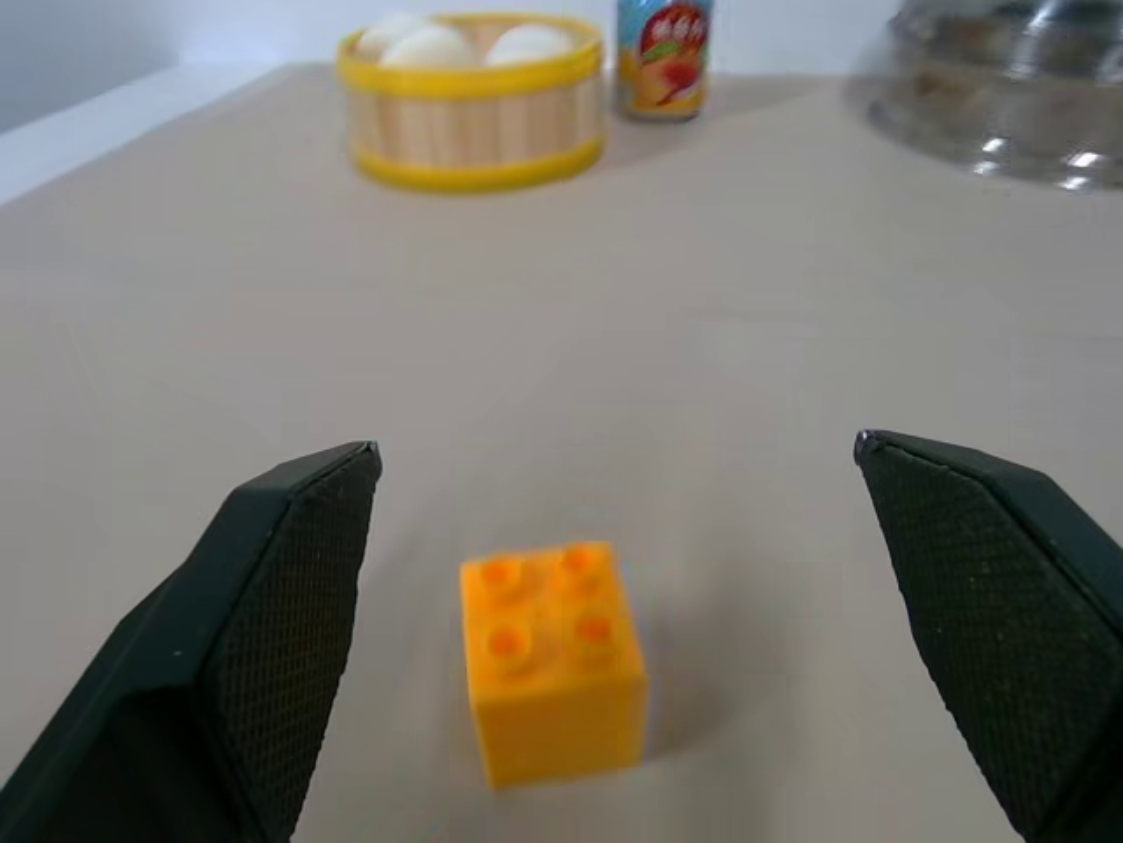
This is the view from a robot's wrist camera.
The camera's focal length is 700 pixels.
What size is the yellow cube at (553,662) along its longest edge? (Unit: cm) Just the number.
4.7
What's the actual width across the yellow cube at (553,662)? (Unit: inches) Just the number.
1.3
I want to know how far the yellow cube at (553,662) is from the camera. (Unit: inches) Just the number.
5.0
